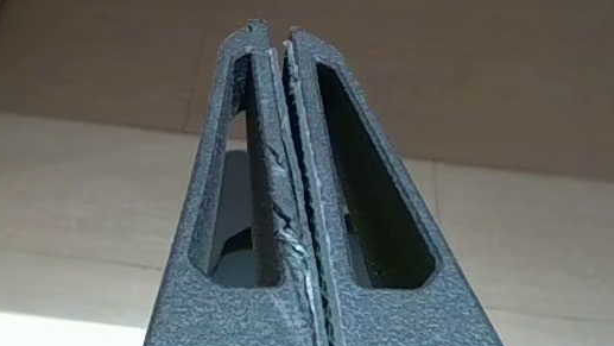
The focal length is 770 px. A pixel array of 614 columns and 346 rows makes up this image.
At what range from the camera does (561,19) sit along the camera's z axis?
113.7 centimetres

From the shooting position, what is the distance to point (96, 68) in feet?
3.23

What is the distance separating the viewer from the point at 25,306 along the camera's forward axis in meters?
0.78

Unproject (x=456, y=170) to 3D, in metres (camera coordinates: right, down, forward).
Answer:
(0.175, -0.006, 0.947)

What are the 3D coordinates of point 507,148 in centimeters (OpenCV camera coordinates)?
(24.4, -3.4, 97.9)

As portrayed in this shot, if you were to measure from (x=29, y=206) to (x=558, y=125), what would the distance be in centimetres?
65.9

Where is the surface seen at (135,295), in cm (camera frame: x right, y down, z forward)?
(-17.9, 12.5, 80.0)

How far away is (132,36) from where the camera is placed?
102.9cm

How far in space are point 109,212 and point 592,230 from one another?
21.44 inches

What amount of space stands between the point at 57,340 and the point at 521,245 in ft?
1.67

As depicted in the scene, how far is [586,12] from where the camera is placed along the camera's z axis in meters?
1.15

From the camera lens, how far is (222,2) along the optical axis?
3.570 ft

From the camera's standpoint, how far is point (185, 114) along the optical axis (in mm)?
954

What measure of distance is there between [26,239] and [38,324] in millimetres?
101

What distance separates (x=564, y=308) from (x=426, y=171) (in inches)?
8.17

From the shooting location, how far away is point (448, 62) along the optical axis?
1061 millimetres

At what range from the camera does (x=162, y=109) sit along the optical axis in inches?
37.58

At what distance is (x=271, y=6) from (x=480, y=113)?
323 mm
